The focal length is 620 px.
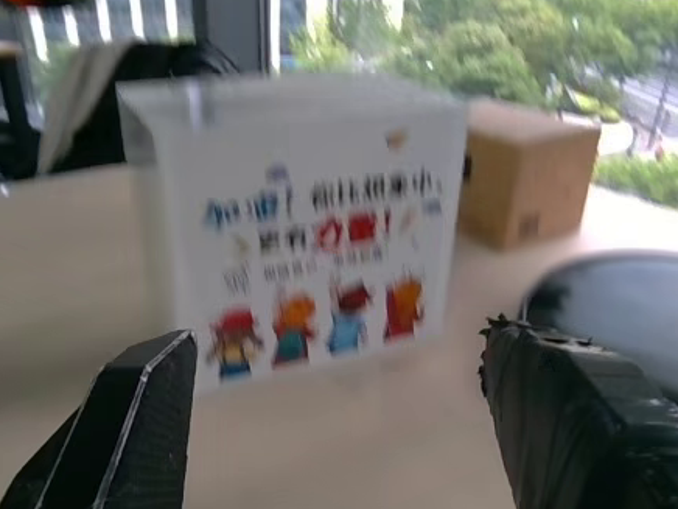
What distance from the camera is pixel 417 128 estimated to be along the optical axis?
1.056ft

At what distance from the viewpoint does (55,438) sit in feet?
0.215

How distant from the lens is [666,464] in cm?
6.4

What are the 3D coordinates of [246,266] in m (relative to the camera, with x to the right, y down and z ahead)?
(-0.048, 0.007, 0.312)

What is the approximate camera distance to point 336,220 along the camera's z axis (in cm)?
32.5

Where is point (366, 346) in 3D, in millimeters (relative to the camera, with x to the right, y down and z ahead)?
(16, 56, 372)

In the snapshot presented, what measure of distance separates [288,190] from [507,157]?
0.835 ft

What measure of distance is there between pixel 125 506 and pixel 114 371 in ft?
0.063

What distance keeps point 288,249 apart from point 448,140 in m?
0.102

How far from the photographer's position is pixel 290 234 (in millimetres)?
316

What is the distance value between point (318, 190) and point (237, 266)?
5.6cm

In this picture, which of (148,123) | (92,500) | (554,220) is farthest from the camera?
(554,220)

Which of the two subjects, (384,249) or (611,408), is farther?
(384,249)

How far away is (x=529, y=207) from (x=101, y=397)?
486mm

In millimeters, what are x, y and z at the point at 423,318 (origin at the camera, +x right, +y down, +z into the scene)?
(52, 40, 385)

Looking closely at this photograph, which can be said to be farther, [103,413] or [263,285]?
[263,285]

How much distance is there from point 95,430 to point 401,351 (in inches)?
13.10

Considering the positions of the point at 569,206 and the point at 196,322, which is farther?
the point at 569,206

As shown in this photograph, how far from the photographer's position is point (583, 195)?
1.805ft

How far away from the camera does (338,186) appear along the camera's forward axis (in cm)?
31.6

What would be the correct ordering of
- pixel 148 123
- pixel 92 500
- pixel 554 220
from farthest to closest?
pixel 554 220 → pixel 148 123 → pixel 92 500

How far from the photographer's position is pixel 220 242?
0.982ft

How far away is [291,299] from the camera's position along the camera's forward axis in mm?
333
